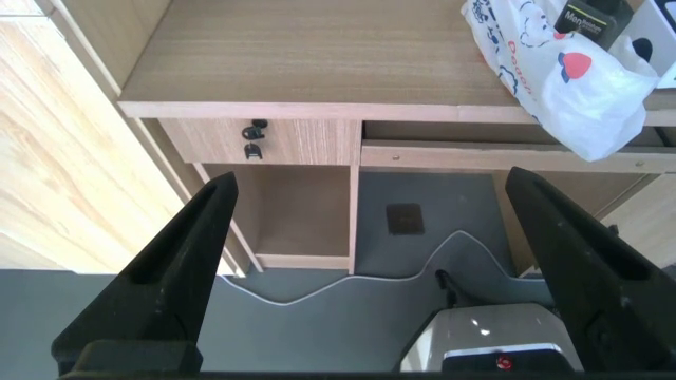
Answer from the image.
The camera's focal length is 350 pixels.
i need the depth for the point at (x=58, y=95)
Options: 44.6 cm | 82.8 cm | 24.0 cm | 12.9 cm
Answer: 44.6 cm
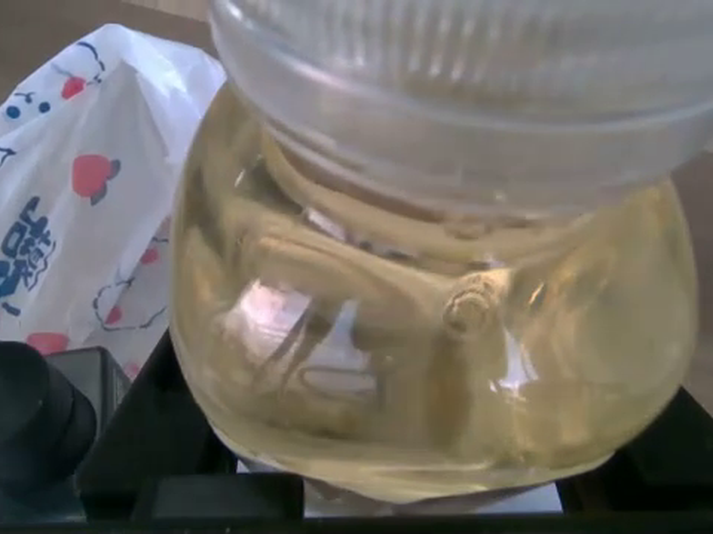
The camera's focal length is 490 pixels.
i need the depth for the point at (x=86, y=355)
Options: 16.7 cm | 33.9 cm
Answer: 16.7 cm
